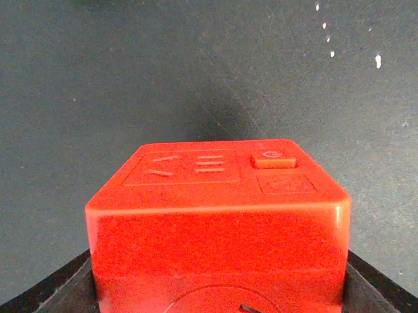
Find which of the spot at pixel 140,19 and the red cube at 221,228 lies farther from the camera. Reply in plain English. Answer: My answer is the spot at pixel 140,19.
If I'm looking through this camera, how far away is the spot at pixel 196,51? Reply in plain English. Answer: Depth: 5.4 inches.
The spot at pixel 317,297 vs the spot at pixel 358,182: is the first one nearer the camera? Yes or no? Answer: Yes.
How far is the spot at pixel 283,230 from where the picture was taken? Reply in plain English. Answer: 2.4 inches, roughly.
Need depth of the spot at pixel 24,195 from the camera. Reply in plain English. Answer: 6.6 inches, roughly.
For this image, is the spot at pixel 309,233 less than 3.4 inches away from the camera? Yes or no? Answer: Yes.
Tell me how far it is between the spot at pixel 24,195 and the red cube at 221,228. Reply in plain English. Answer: Straight line: 5.8 inches.
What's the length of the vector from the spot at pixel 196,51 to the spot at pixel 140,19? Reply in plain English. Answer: About 1.1 inches.
